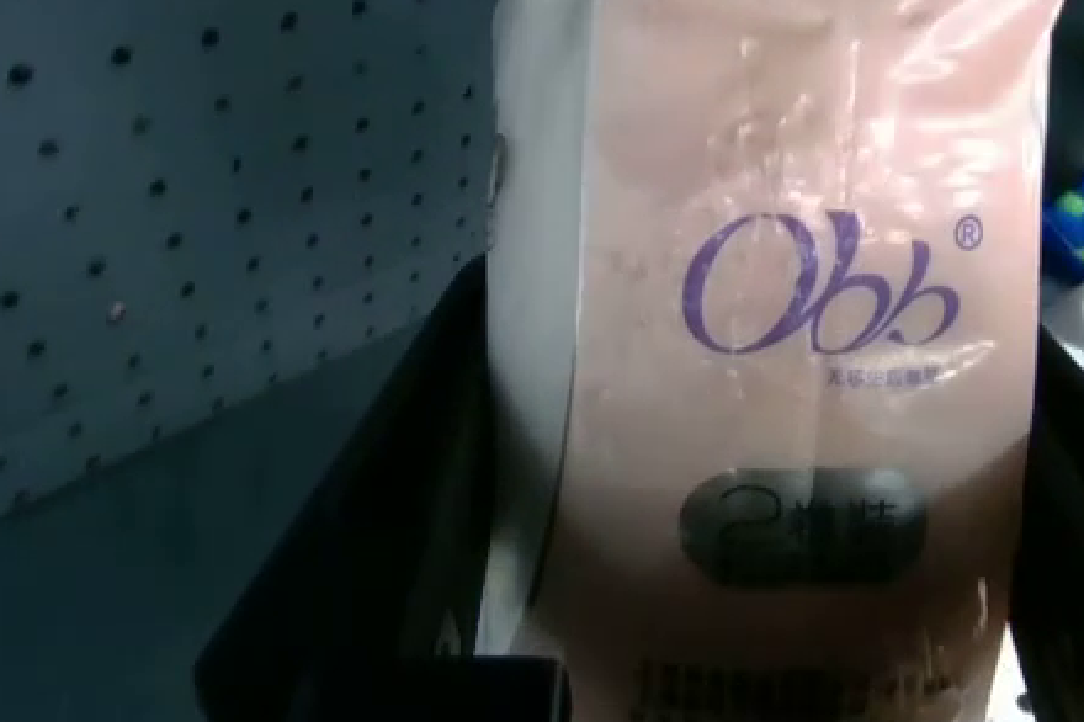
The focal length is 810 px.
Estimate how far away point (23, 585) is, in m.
0.307
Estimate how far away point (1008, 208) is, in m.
0.091
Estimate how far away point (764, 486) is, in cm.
8.8
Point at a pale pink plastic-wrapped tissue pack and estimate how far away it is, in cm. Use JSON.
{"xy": [774, 16], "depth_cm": 8.5}
